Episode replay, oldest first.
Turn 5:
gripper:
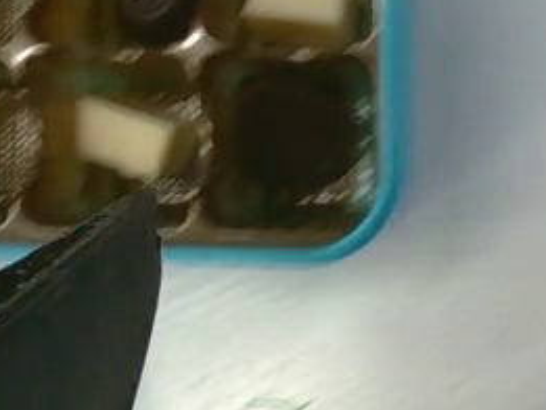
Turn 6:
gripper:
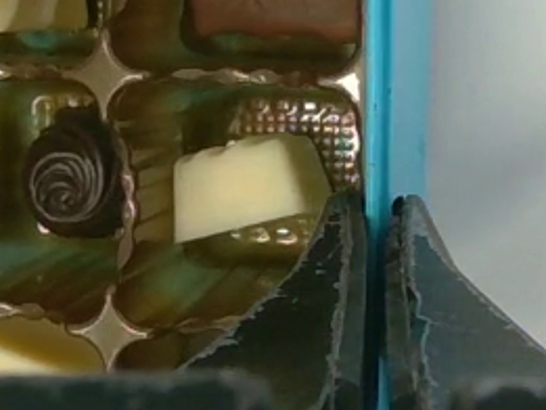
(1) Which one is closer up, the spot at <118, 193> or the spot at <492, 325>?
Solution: The spot at <492, 325>
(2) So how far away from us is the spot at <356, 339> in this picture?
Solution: 90 mm
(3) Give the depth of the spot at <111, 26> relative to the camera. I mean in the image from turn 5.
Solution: 240 mm
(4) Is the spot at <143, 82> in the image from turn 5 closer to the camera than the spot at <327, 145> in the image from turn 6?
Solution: No
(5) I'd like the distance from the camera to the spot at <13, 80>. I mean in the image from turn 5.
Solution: 249 mm
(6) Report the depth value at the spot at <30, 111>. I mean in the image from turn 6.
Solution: 200 mm
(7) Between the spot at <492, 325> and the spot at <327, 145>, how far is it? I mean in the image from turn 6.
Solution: 101 mm
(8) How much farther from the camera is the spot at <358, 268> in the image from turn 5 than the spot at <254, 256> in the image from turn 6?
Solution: 68 mm
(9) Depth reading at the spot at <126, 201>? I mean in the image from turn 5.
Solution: 137 mm
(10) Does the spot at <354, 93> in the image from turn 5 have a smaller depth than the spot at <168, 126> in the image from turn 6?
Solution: No
